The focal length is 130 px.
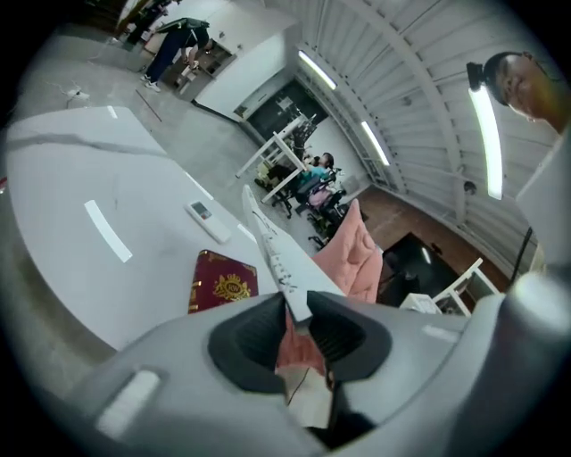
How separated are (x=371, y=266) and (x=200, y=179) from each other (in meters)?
1.615

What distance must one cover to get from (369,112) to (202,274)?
4.109 metres

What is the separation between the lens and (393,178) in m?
3.268

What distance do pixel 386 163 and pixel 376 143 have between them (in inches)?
23.36

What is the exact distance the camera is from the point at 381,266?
0.898 metres

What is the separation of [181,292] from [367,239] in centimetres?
88.8

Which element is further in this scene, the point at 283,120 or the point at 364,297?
the point at 283,120

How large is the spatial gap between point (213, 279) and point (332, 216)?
3366 mm

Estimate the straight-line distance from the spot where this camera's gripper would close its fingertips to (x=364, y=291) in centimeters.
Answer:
93.6

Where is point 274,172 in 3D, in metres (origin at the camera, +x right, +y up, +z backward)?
(-0.281, 0.841, -2.026)

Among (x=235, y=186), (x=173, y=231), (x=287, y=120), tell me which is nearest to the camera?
(x=173, y=231)

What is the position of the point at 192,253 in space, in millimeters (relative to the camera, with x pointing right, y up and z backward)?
(-243, -68, -280)

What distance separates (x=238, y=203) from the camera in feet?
4.503

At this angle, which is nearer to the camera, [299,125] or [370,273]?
[370,273]

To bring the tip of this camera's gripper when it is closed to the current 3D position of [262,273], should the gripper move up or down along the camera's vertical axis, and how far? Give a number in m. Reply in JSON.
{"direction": "down", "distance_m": 0.110}

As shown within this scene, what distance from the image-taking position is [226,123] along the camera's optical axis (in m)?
2.823

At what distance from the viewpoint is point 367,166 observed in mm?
4238

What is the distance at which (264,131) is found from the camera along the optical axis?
13.823ft

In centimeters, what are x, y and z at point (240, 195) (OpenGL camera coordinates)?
(-60.3, 35.2, -149.2)

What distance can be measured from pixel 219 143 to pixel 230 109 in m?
2.190

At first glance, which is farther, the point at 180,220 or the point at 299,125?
the point at 299,125

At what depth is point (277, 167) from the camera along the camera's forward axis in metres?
1.987

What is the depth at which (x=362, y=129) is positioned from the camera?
3234 mm

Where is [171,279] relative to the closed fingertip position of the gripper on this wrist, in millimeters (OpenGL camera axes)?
(-254, -57, -100)

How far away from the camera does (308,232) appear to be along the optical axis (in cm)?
288.2

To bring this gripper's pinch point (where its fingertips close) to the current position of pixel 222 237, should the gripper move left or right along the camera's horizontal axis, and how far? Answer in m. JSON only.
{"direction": "left", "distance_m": 0.217}

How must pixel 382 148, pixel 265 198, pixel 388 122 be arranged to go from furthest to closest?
pixel 382 148 > pixel 388 122 > pixel 265 198
